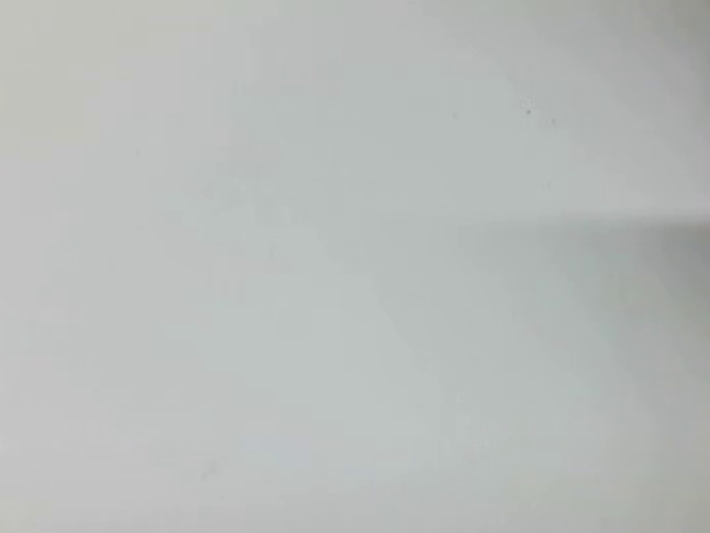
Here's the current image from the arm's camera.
From the viewpoint of this photo, the surface at (477, 489) is 13.5 inches away.
Measured from the camera, the surface at (583, 166) is 19.3 inches away.
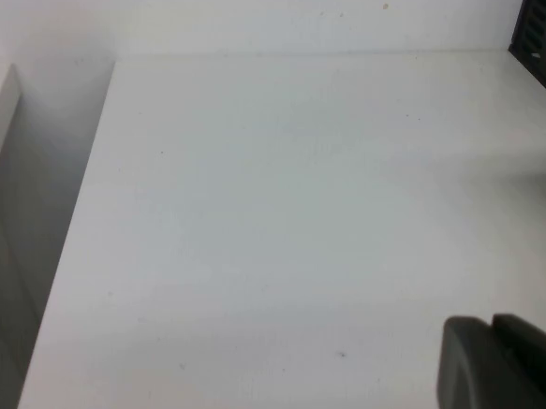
From the viewpoint of this photo, the surface at (104, 74) is 23.3 inches away.
Measured from the camera, the surface at (243, 372) is 11.7 inches away.
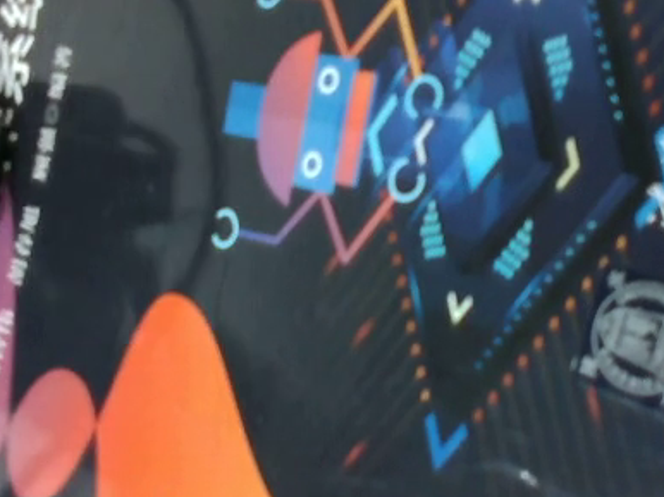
From the viewpoint of this photo, the surface at (167, 152) is 6.8 inches away.
Measured from the camera, the surface at (343, 74) is 5.9 inches away.
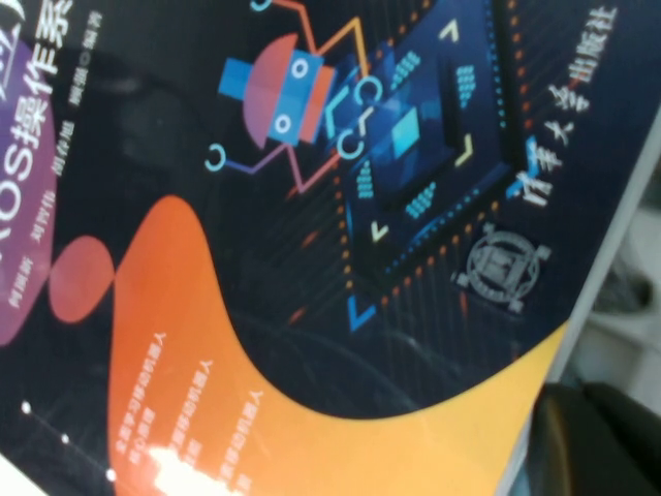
From the viewpoint of this photo, the surface at (622, 312) is 5.1 inches away.
Measured from the camera, the surface at (608, 450) is 3.5 inches away.
